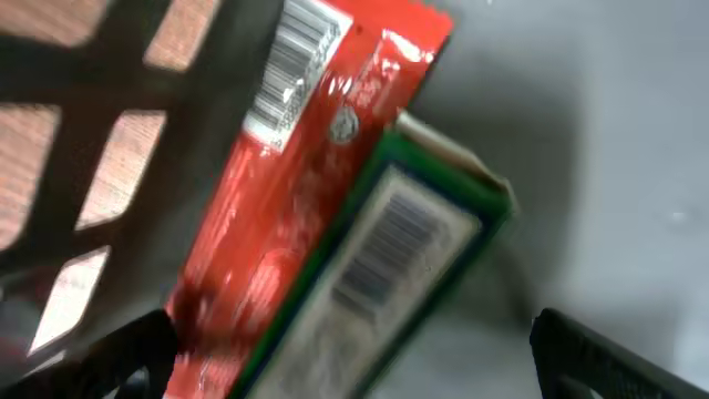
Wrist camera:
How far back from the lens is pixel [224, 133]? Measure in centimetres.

Around 9.0 cm

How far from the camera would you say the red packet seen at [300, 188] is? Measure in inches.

Around 3.6 in

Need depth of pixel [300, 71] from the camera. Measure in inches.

Around 3.4 in

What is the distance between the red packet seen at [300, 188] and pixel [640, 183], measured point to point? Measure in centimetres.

Around 8.5 cm

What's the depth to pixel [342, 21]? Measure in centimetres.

Around 8.3 cm

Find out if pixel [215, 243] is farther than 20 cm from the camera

No

